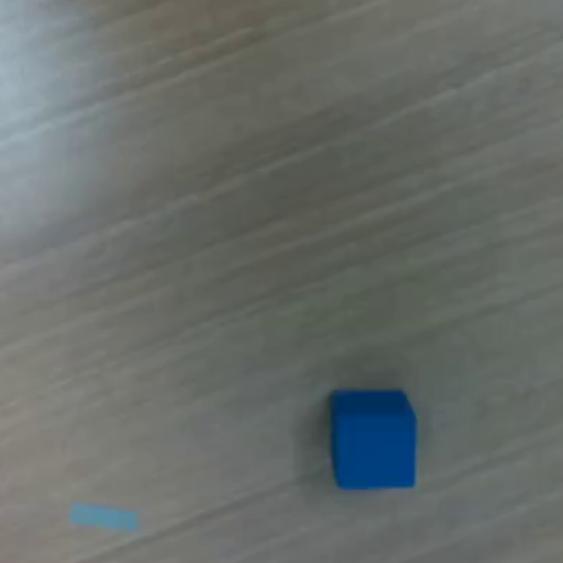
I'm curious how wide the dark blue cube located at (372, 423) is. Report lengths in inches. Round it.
About 1 inch
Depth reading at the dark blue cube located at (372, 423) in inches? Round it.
About 11 inches
